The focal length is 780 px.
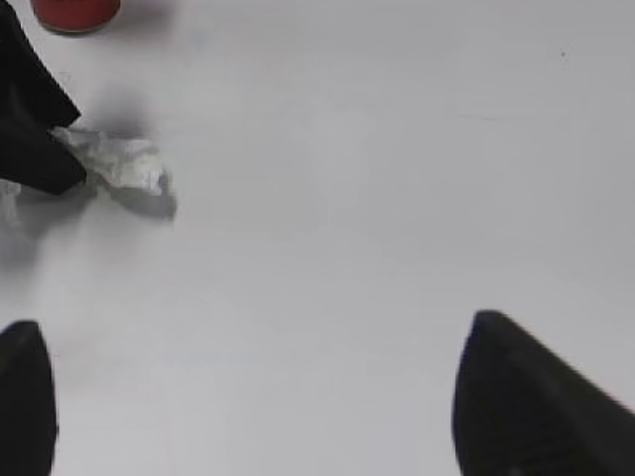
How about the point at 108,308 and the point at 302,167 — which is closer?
the point at 108,308

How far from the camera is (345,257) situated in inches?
15.29

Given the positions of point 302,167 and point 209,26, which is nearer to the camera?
point 302,167

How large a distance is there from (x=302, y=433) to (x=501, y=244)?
14.0 cm

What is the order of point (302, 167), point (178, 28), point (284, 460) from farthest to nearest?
point (178, 28) → point (302, 167) → point (284, 460)

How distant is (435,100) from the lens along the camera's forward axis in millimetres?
463

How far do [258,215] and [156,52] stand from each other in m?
0.149

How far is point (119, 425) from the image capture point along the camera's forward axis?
1.091 feet

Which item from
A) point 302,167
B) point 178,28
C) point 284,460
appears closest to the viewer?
point 284,460

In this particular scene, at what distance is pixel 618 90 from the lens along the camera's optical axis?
18.70 inches

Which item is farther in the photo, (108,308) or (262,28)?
(262,28)

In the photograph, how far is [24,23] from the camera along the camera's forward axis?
0.497m

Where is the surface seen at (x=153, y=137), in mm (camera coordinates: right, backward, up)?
(-93, -437, 57)

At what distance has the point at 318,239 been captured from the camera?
394 mm

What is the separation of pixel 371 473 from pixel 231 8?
0.319 metres

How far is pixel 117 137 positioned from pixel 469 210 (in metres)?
0.196

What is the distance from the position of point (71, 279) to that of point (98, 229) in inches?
1.23

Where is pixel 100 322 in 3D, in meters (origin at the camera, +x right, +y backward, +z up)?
(-0.101, -0.361, -0.039)

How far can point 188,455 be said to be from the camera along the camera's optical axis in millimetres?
326

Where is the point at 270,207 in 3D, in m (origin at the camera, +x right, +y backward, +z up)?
(-0.025, -0.406, 0.016)

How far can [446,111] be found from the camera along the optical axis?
458 millimetres

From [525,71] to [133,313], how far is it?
0.277 m

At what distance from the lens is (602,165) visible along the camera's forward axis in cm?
43.4
